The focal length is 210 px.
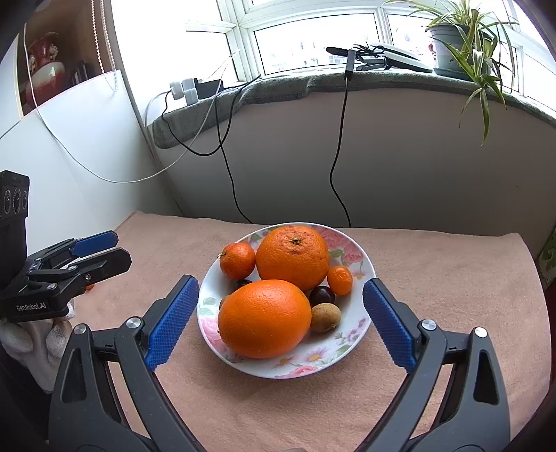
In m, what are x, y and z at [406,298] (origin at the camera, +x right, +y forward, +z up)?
(0.130, 0.180, -0.080)

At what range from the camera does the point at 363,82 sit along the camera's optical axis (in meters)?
0.259

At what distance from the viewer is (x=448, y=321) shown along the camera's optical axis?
14.3 centimetres

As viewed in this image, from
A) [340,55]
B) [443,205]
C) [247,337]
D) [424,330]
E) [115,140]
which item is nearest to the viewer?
[424,330]

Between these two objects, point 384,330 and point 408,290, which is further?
point 408,290

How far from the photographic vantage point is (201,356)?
18.0 centimetres

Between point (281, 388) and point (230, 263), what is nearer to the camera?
point (281, 388)

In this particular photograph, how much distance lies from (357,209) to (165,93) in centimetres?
61.5

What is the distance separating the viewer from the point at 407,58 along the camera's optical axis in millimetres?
364

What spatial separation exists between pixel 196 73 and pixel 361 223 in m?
0.742

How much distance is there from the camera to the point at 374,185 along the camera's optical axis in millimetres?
365

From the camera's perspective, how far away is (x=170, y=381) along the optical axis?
0.155m

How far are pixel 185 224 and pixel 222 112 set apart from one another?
0.746ft

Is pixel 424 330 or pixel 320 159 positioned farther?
pixel 320 159

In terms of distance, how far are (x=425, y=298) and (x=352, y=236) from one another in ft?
0.404

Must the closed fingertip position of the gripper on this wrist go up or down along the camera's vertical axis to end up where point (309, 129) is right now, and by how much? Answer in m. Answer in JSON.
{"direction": "up", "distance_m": 0.192}

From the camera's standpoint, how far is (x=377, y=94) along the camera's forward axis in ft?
0.871

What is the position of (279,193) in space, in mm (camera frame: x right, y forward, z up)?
(1, 446, 56)

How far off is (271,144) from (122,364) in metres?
0.390

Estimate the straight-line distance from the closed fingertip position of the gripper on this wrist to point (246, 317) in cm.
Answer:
4.0

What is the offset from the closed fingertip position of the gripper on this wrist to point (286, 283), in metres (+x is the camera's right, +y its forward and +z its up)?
(0.005, 0.037, -0.014)

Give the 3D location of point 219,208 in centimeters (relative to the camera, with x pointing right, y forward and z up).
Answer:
(-15.6, 54.8, 2.9)

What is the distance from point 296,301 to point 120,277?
0.335 metres

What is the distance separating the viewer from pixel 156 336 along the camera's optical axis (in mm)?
62

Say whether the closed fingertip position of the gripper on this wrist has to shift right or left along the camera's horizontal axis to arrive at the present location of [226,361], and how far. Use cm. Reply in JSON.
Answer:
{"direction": "left", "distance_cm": 4.4}

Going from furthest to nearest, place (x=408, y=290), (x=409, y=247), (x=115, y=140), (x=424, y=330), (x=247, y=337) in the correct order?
(x=115, y=140) > (x=409, y=247) > (x=408, y=290) > (x=247, y=337) > (x=424, y=330)

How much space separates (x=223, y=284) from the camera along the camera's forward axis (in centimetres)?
22.7
